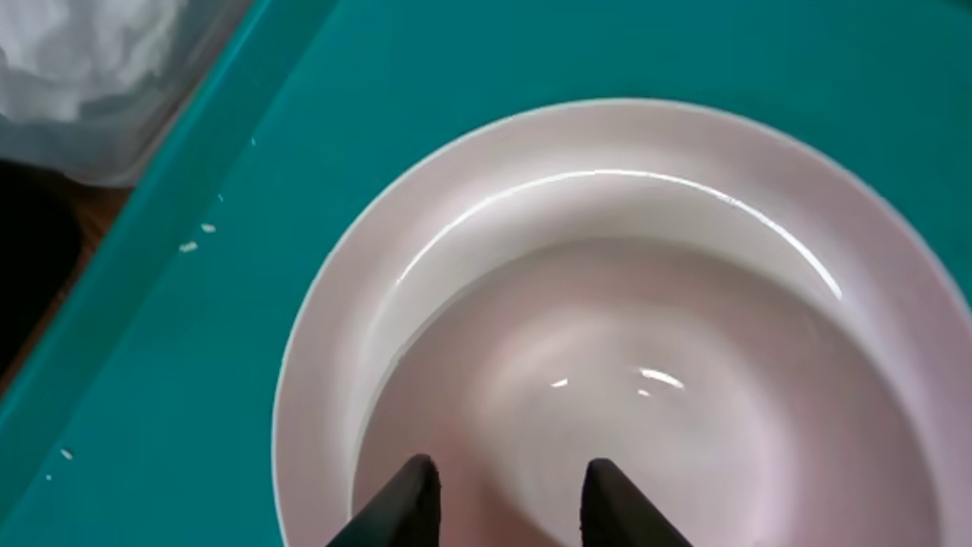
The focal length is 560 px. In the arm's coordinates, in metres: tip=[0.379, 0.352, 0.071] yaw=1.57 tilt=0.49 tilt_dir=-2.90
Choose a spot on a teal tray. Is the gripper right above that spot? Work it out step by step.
Teal tray: at (892, 66)
Where the gripper would land: (538, 414)
Gap right in the picture ≈ 0.101 m
Gap up in the picture ≈ 0.101 m
Picture right, in the arm's axes = (cos(yaw), sin(yaw)) = (cos(1.57), sin(1.57)) = (0.001, 1.000)
Picture up, in the arm's axes = (-sin(yaw), cos(yaw)) = (-1.000, 0.001)
Move = gap right · picture right + gap up · picture up = 0.101 · (0.001, 1.000) + 0.101 · (-1.000, 0.001) = (-0.101, 0.101) m
Target = tip + move = (0.379, 0.352) + (-0.101, 0.101) = (0.278, 0.453) m
Length of the move = √((-0.101)² + 0.101²) = 0.143 m
Lined up (within 0.02 m)? 0.143 ≥ 0.02, so no
